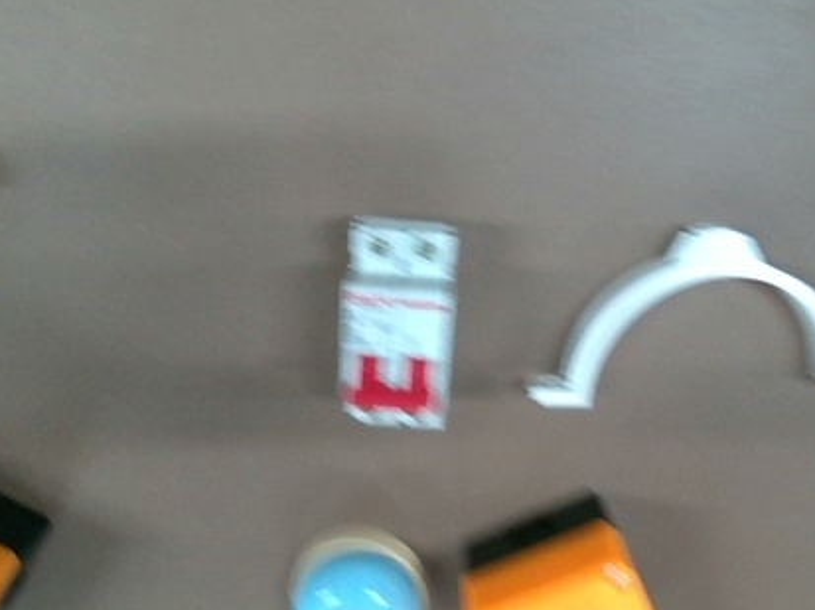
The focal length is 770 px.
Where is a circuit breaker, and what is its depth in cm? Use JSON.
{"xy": [399, 320], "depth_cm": 26.8}
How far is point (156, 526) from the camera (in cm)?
36.6
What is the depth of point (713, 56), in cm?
30.0
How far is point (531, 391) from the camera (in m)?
0.33
